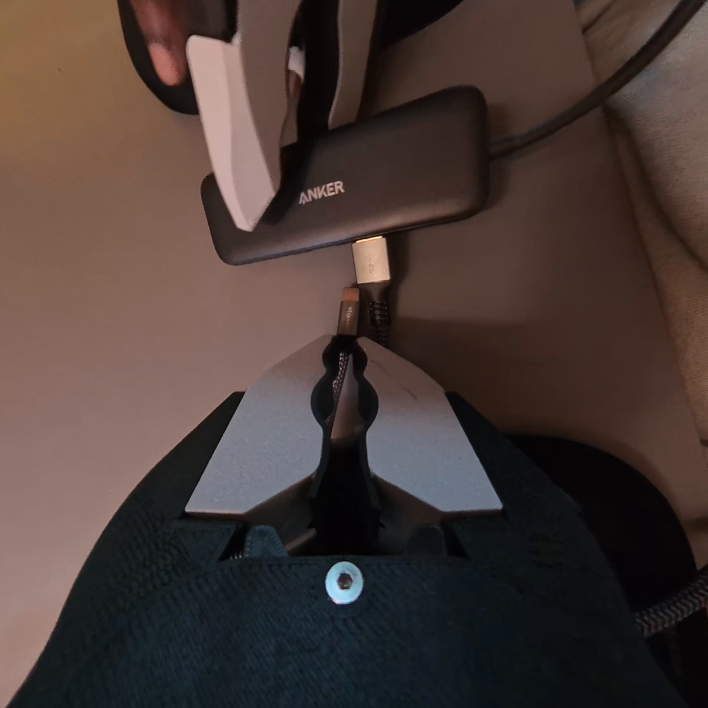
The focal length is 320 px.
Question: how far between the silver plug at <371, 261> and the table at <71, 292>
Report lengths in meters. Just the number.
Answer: 0.176

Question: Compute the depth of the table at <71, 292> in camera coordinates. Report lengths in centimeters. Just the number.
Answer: 18.1

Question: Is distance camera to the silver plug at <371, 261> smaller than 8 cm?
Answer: nope

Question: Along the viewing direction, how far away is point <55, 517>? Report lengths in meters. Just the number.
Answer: 0.174

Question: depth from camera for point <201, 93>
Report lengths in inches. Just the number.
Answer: 3.7

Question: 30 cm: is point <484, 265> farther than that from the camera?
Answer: nope

